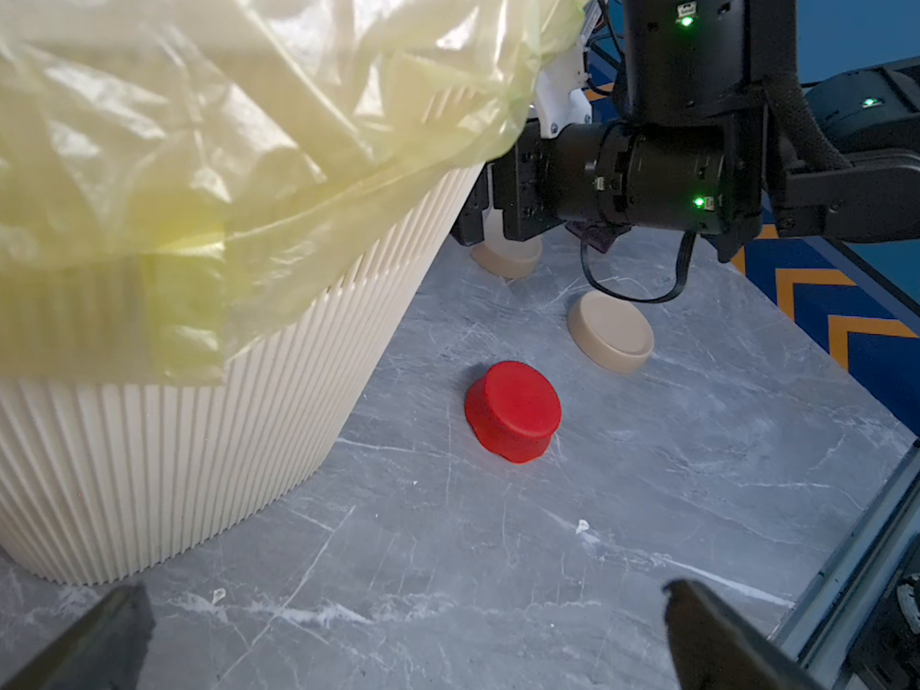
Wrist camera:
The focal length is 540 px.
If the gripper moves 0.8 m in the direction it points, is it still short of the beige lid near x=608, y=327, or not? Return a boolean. False
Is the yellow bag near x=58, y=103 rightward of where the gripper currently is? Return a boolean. False
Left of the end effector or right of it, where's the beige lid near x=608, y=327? right
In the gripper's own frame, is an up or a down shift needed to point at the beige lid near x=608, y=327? Down
